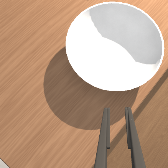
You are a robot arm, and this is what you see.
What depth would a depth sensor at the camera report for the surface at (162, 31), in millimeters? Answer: 247
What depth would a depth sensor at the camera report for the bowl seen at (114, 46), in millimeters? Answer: 248
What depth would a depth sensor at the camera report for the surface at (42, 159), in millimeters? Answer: 223
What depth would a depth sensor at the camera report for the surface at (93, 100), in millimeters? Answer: 234
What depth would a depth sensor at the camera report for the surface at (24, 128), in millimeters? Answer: 239
